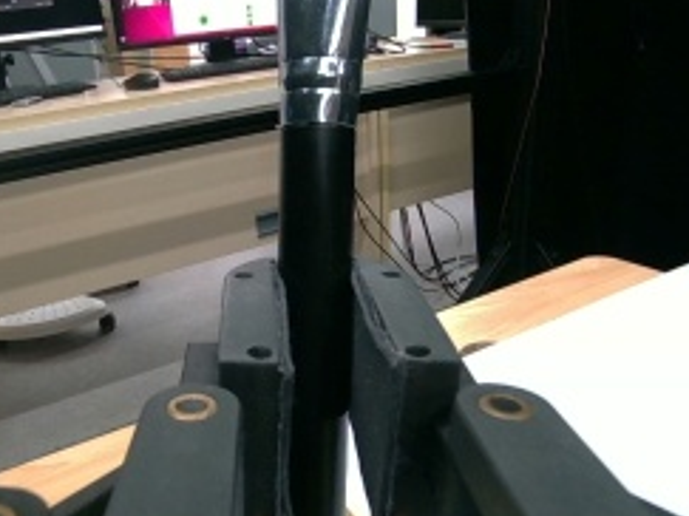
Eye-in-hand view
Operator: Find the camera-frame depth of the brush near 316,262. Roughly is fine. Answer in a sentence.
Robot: The distance from the camera to the brush near 316,262 comes out to 9 cm.
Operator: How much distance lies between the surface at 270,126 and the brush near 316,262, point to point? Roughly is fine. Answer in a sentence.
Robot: The straight-line distance between the surface at 270,126 and the brush near 316,262 is 109 cm.
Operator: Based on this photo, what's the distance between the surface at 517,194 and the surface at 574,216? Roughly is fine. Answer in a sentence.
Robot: The segment joining the surface at 517,194 and the surface at 574,216 has a length of 18 cm.
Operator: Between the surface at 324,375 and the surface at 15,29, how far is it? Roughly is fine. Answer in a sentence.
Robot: Measured in 3D, the distance from the surface at 15,29 to the surface at 324,375 is 171 cm.
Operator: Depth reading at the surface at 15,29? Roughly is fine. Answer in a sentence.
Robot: From where the picture was taken, the surface at 15,29 is about 147 cm away.
